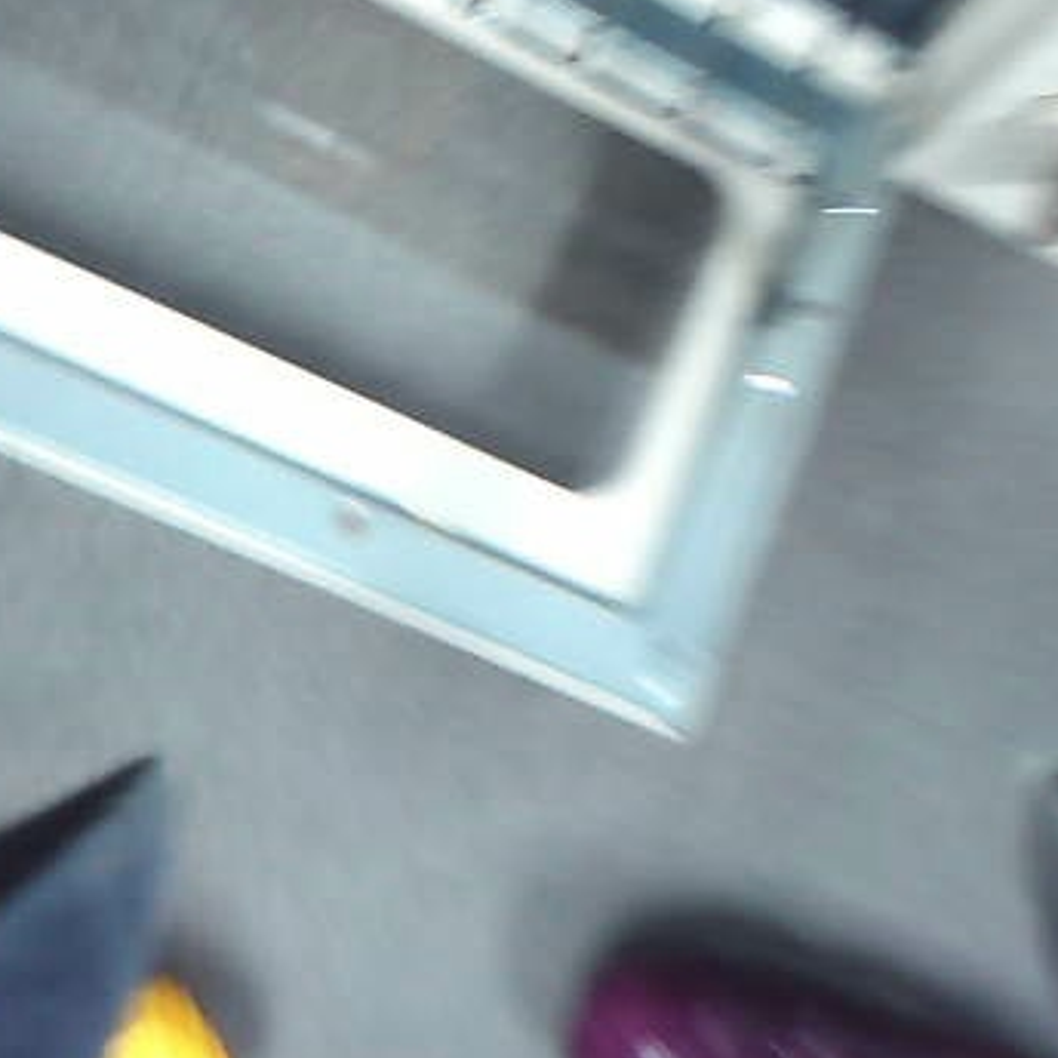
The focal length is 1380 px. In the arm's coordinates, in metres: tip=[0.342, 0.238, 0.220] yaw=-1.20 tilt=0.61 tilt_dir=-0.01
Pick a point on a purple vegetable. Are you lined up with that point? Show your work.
Purple vegetable: at (696, 1050)
Going straight down, the gripper lands at: (392, 792)
Gap right in the picture ~ 0.066 m
Gap up in the picture ~ -0.055 m
Picture right, in the arm's axes = (cos(yaw), sin(yaw)) = (cos(-1.20), sin(-1.20)) = (0.362, -0.932)
Picture up, in the arm's axes = (-sin(yaw), cos(yaw)) = (0.932, 0.362)
Move = gap right * picture right + gap up * picture up = 0.066 * (0.362, -0.932) + (-0.055) * (0.932, 0.362) = (-0.027, -0.081) m
New position = tip + move = (0.342, 0.238) + (-0.027, -0.081) = (0.315, 0.157) m
Length of the move = sqrt((-0.027)**2 + (-0.081)**2) = 0.085 m
Lined up (within 0.02 m)? 0.085 >= 0.02, so no
